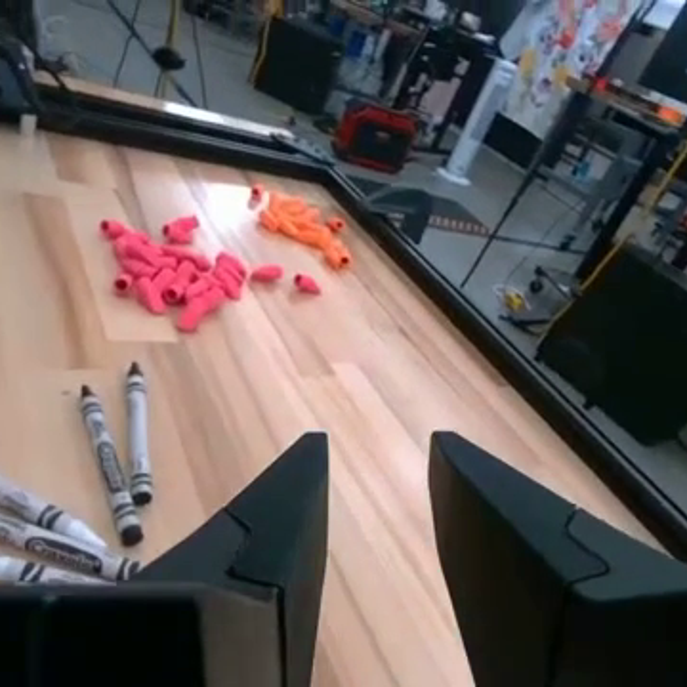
If someone wants to set a spoon beside the grey crayon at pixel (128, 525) on the side opposite the gripper, which side, right or left, in the camera's view should they use? Format: JSON
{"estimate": "left"}
Could a small leftward step, from the camera's view, help line the gripper up with the grey crayon? Format: JSON
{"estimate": "yes"}
